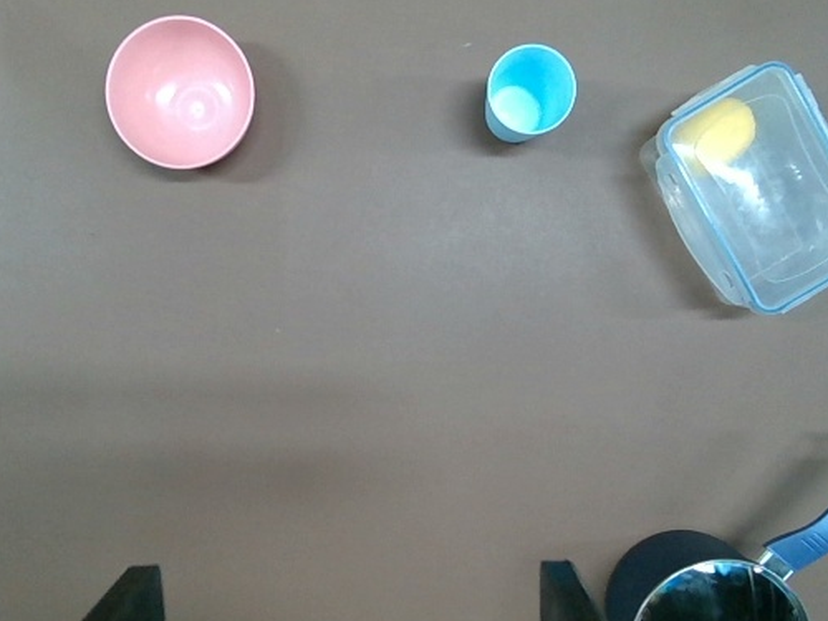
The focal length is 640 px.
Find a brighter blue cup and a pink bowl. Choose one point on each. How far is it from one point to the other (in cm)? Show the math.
Brighter blue cup: at (530, 98), depth ≈ 61.8 cm
Pink bowl: at (181, 93), depth ≈ 60.6 cm
Offset in the image plane ≈ 33.4 cm
Depth offset = 61.8 - 60.6 = 1.2 cm
Total distance = √(offset in the image plane² + depth offset²) = √(33.4² + 1.2²) = 33.4 cm
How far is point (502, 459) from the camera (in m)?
0.658
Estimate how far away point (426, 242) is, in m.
0.636
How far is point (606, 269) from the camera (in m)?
0.641
